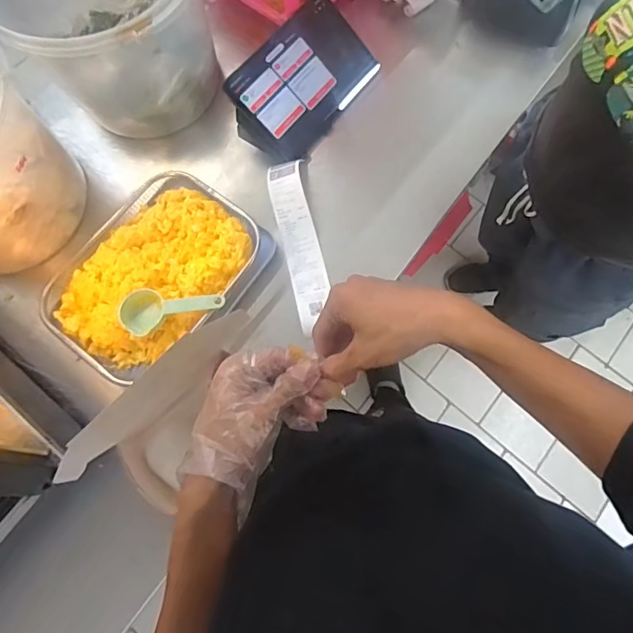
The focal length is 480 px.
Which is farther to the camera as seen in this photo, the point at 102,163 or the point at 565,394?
the point at 102,163

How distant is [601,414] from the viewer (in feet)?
1.163

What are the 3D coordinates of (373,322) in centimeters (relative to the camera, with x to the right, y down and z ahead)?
(4.6, 0.2, 38.1)

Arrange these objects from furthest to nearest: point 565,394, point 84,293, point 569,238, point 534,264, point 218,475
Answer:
point 534,264 > point 84,293 > point 569,238 > point 218,475 > point 565,394

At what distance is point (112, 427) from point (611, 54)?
677 mm

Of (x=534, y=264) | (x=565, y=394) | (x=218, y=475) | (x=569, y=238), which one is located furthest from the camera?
(x=534, y=264)

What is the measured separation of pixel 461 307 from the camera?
14.64 inches

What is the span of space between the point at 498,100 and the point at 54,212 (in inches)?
29.02

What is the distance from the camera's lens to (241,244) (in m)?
0.721

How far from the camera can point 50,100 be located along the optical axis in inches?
31.78

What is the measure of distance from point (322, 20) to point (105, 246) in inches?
19.68

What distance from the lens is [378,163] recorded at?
0.759m

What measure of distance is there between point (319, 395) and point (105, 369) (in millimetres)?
386

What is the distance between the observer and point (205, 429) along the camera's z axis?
0.418 meters

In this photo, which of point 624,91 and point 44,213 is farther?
point 44,213

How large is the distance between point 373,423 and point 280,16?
664mm

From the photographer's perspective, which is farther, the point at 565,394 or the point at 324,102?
the point at 324,102

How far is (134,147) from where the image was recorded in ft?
2.702

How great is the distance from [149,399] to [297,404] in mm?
287

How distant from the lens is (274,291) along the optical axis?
0.766 meters

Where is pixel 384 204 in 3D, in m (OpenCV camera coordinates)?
(0.110, -0.184, 0.754)

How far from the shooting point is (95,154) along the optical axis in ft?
2.630

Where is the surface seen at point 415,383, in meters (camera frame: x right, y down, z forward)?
(0.308, 0.192, 1.516)
